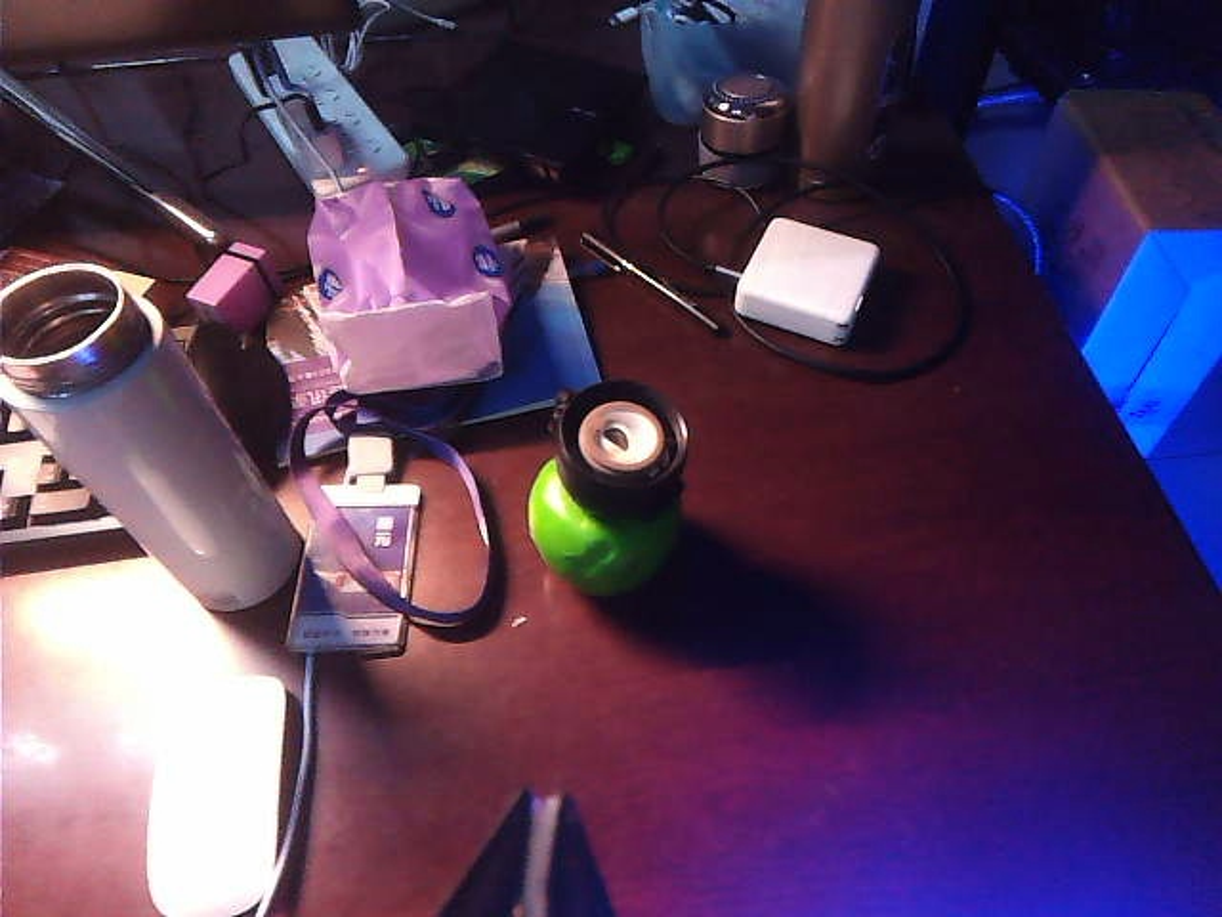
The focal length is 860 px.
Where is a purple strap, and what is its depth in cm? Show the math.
Position in the image: (333, 526)
Edge pixels: (342, 563), (454, 451)
Span in the image = sqrt((454 - 342)^2 + (563 - 451)^2) = 158 px
Actual span: about 9.5 cm
Distance = focal length * actual span / span in the image = 860 * 9.5 / 158 = 51.7 cm
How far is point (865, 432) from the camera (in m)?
0.542
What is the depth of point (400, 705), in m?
0.447
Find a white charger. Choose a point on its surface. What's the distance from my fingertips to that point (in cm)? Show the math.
Where the fingertips would meet: pixel (542, 808), depth: about 9.5 cm
White charger: pixel (804, 281), depth: about 57.8 cm
Ahead = object depth - fingertip depth = 57.8 - 9.5 = 48.3 cm
Right of the fingertips: about 12.8 cm
Down from the fingertips: about -15.7 cm
Total distance = sqrt(ahead^2 + right^2 + down^2) = sqrt(48.3^2 + 12.8^2 + (-15.7)^2) = 52.4 cm
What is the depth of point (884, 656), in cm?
45.6
